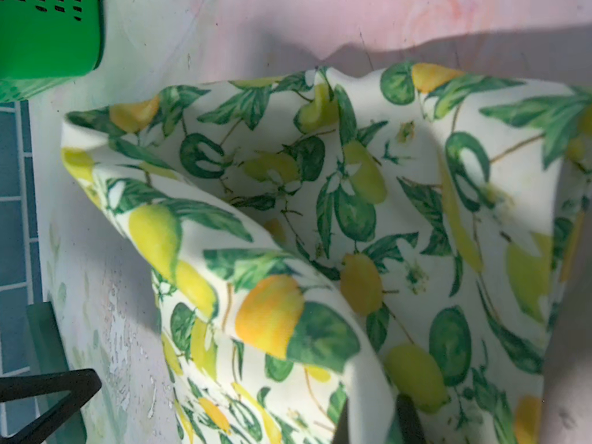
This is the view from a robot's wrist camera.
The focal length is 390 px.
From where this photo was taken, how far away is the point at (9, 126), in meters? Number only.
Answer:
0.68
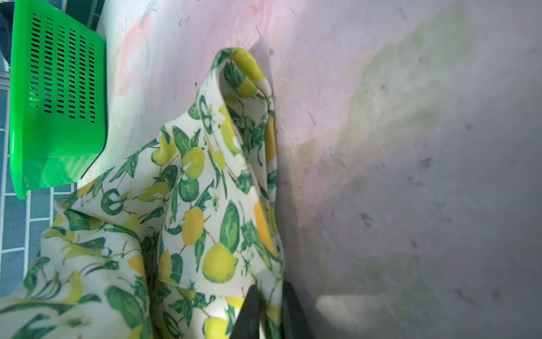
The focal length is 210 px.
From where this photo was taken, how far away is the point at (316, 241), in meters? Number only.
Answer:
0.09
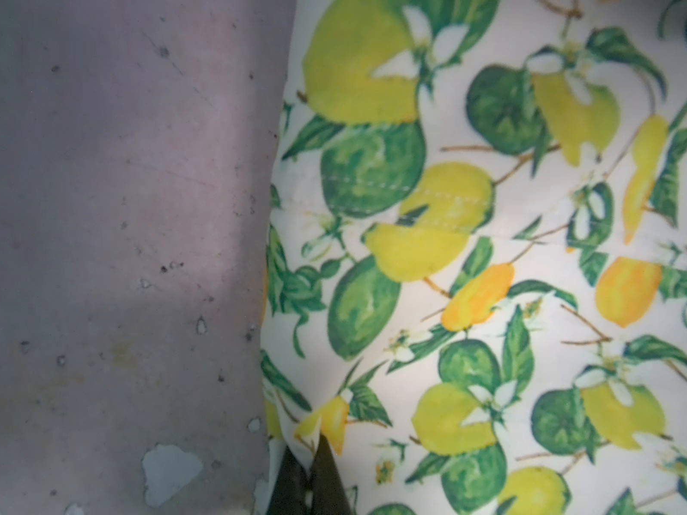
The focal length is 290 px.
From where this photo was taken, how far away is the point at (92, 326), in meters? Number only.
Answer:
0.08
